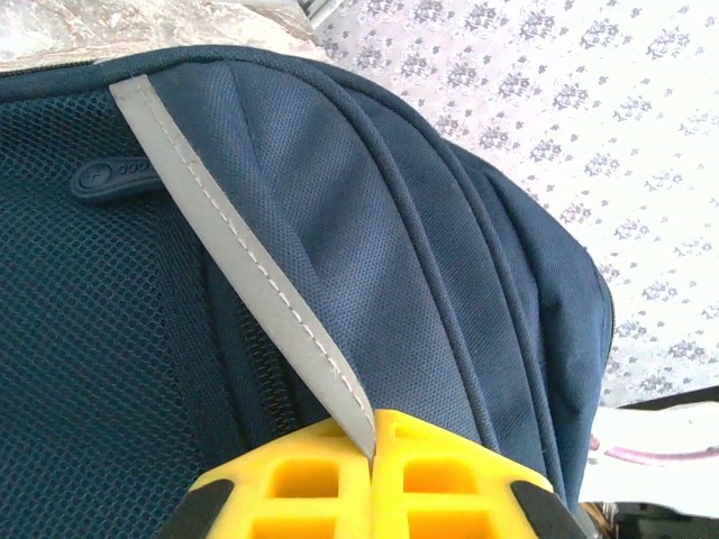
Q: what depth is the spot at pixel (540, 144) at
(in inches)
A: About 28.1 in
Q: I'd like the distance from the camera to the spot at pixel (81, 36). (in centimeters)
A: About 42.6 cm
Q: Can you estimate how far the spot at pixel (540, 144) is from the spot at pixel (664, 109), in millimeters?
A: About 168 mm
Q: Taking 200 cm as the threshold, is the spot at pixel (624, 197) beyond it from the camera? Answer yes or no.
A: No
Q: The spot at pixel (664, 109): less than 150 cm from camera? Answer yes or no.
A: Yes
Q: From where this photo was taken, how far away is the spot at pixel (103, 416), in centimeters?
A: About 10.5 cm
